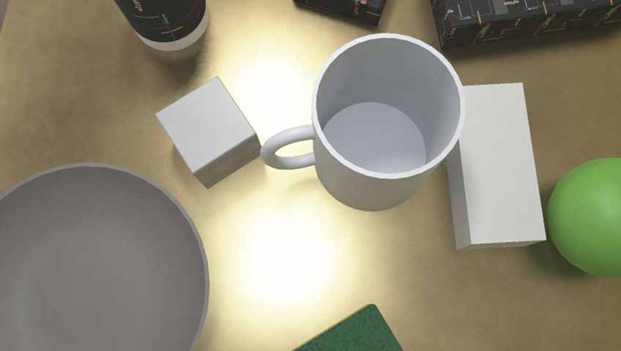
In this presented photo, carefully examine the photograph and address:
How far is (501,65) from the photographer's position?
45.0 centimetres

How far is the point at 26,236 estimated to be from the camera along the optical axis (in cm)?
41.2

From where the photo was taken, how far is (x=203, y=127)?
386mm

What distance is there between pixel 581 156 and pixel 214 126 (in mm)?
283

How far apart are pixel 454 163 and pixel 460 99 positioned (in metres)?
0.09

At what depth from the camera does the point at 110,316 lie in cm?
40.5

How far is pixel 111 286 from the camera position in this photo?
16.15 inches

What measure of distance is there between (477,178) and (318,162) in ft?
0.37

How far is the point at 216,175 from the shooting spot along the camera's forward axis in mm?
413

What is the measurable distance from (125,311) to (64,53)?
8.70 inches

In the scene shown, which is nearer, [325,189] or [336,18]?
[325,189]

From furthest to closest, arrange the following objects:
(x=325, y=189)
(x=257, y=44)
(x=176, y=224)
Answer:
(x=257, y=44), (x=325, y=189), (x=176, y=224)

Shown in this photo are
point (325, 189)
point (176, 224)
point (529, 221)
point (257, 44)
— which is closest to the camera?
point (529, 221)

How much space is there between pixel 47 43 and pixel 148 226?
0.18 meters

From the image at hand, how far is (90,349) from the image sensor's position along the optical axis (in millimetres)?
400

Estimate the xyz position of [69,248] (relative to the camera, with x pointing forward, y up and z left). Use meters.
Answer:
(0.417, -0.056, 0.182)

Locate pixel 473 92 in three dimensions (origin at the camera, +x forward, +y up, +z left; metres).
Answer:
(0.400, 0.060, -0.118)

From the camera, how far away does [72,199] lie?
0.41 m

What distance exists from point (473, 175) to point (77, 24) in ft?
1.13

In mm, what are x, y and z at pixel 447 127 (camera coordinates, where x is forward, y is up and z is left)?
(355, 31, -88)

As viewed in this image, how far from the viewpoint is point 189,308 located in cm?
39.1

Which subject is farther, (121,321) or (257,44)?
(257,44)
